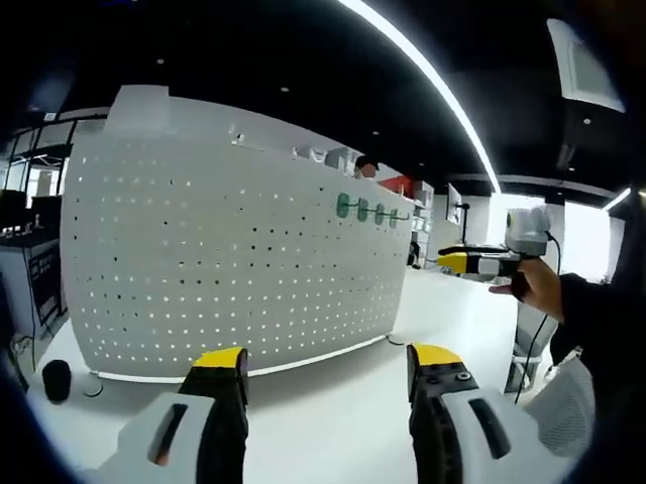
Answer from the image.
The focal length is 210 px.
Please compare point (x=276, y=244) and point (x=404, y=119) and say which is nearer to the camera.
point (x=276, y=244)

In terms of distance from the camera, does point (x=427, y=108) exceed point (x=447, y=135)? (Y/N)
N

What's the z-distance of point (x=426, y=108) from the camera in cm? Just the number.
225

Compute the norm of the vector from point (x=404, y=119) to point (x=303, y=139). I need it in cm. Just the number.
157

